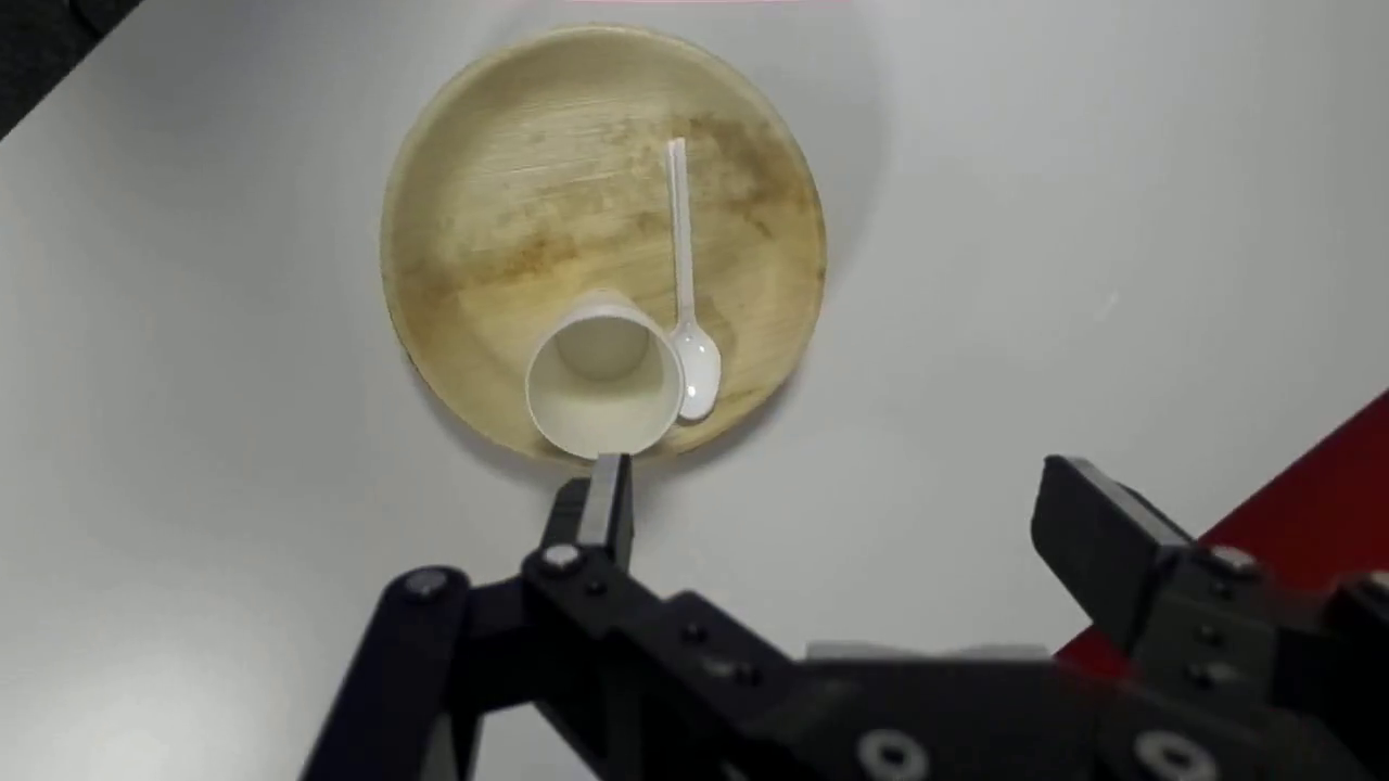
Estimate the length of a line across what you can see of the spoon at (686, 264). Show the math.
Physical size ~ 16.7 cm
Opposite edges: (673, 139), (703, 416)
Apparent size = sqrt((703 - 673)**2 + (416 - 139)**2) = 279 px
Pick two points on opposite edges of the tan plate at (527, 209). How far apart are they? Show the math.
Physical size ~ 24.8 cm
Opposite edges: (380, 247), (823, 233)
Apparent size = sqrt((823 - 380)**2 + (247 - 233)**2) = 443 px
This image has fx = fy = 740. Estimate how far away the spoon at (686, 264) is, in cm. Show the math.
Depth = focal length * physical size / apparent size = 740 * 16.7 / 279 = 44.3 cm
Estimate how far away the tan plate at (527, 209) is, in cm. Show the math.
Depth = focal length * physical size / apparent size = 740 * 24.8 / 443 = 41.4 cm
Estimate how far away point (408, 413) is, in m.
0.482
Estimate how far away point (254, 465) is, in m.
0.478
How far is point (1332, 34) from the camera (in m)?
0.495
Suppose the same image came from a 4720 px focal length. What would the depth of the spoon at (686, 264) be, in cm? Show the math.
Depth = focal length * physical size / apparent size = 4720 * 16.7 / 279 = 282.5 cm
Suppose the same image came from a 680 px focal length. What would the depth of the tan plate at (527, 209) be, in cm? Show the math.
Depth = focal length * physical size / apparent size = 680 * 24.8 / 443 = 38.1 cm
